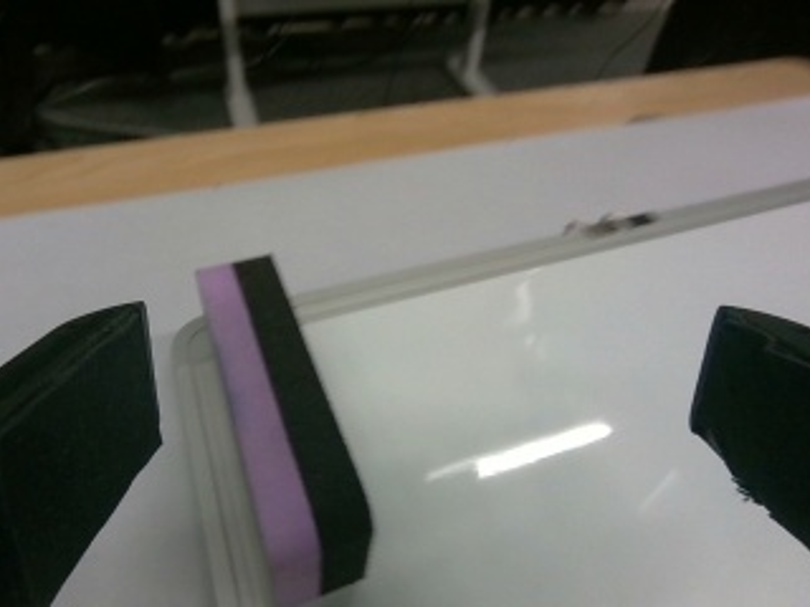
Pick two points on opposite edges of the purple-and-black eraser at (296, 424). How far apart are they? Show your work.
True size ≈ 2.6 cm
Edge pixels: (238, 439), (332, 416)
Size in the image = √((332 − 238)² + (439 − 416)²) = 97 px
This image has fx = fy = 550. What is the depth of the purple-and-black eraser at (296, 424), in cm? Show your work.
Distance from the camera = focal length × true size / size in the image = 550 × 2.6 / 97 = 14.7 cm
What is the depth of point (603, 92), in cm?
47.3
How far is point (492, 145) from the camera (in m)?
0.37
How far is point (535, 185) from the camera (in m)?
0.34
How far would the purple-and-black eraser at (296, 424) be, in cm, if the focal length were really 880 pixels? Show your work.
Distance from the camera = focal length × true size / size in the image = 880 × 2.6 / 97 = 23.6 cm
